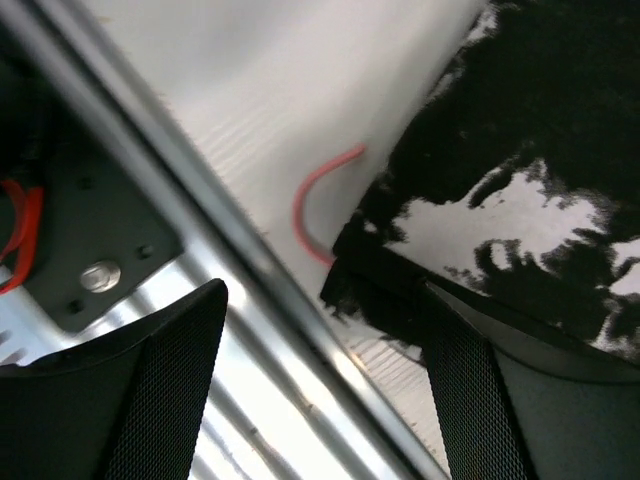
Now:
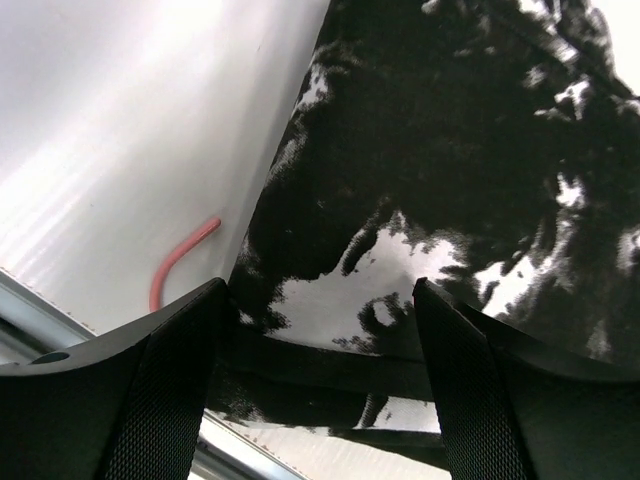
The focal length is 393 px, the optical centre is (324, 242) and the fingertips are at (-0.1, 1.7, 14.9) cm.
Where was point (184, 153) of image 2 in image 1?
[349, 85]
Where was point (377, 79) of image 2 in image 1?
[551, 17]
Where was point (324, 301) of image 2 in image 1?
[444, 228]
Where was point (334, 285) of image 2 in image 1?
[458, 215]
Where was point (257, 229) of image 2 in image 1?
[398, 151]
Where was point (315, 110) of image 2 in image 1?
[479, 46]
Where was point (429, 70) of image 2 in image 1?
[614, 12]
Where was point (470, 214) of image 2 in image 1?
[623, 180]
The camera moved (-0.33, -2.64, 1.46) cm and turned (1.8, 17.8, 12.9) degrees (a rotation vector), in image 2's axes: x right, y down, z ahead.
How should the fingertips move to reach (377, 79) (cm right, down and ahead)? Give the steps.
Match in image 1: (551, 17)
Lens distortion: small
With the camera's turn undone = (551, 17) rotated by (-1.8, -17.8, -12.9) degrees = (362, 27)
Disparity in y = 27 − 79 = -52 px
Pixels from centre = 27 − 242 = -215 px
Depth = (focal length × move down − pixels from centre × move ahead) / disparity = (393 × (-2.64) − (-215) × 1.46) / (-52) = (-1037.52 − (-313.9)) / (-52) = -723.62 / (-52) = 13.9 cm
Right of the camera = (x − centre x) × depth / focal length = (377 − 324) × 13.9 / 393 = 1.9 cm
Down from the camera = (y − centre y) × depth / focal length = (79 − 242) × 13.9 / 393 = -5.8 cm
Offset = (right, down, depth) − fingertips = (1.9, -5.8, 13.9) − (-0.1, 1.7, 14.9) = (2.0, -7.5, -1.0) cm
If I closed now, would that point be between the fingertips? no
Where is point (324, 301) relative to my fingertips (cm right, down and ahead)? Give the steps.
Match in image 1: (444, 228)
Lens distortion: small
With the camera's turn undone = (444, 228) rotated by (-1.8, -17.8, -12.9) degrees = (315, 229)
Disparity in y = 229 − 301 = -72 px
Pixels from centre = 229 − 242 = -13 px
Depth = (focal length × move down − pixels from centre × move ahead) / disparity = (393 × (-2.64) − (-13) × 1.46) / (-72) = (-1037.52 − (-18.98)) / (-72) = -1018.54 / (-72) = 14.1 cm
Right of the camera = (x − centre x) × depth / focal length = (324 − 324) × 14.1 / 393 = 0.0 cm
Down from the camera = (y − centre y) × depth / focal length = (301 − 242) × 14.1 / 393 = 2.1 cm
Offset = (right, down, depth) − fingertips = (0.0, 2.1, 14.1) − (-0.1, 1.7, 14.9) = (0.1, 0.4, -0.8) cm
If I closed now, would that point be between the fingertips? yes
